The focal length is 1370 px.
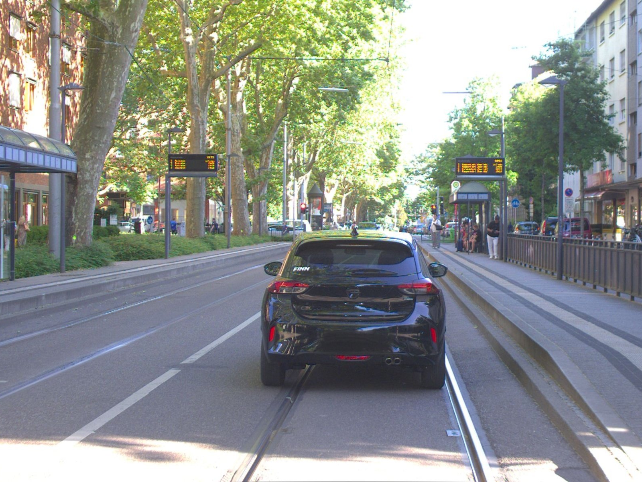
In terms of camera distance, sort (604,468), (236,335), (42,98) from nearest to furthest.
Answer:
(604,468) < (236,335) < (42,98)

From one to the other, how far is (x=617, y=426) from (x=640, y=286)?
13.9 metres

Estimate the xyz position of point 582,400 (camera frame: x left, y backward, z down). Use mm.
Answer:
(-2048, -10745, 1238)

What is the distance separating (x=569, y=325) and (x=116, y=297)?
12.0m

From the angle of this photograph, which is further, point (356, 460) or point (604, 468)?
point (356, 460)

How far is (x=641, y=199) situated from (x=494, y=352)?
63.0m

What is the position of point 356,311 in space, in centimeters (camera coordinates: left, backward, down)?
(-30, -1165, 59)

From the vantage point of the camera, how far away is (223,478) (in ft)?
26.9

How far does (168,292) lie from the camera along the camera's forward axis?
95.6 ft

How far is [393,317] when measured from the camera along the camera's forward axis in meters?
11.7

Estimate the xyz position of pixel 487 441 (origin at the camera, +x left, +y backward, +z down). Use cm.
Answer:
(-116, -953, 138)

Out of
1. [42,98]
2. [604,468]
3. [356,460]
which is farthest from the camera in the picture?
[42,98]

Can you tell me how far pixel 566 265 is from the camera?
33363 millimetres

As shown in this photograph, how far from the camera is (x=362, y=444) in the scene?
945 centimetres

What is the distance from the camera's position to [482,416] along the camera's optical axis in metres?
10.8

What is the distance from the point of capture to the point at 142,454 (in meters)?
9.00

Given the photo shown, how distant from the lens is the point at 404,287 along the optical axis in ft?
38.8

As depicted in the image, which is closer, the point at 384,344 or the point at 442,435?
the point at 442,435

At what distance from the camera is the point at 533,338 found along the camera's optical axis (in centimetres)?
1539

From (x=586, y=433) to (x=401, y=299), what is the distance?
291 cm

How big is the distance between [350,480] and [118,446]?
1821 millimetres

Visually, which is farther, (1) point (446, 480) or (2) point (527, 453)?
(2) point (527, 453)

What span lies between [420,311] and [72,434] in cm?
340
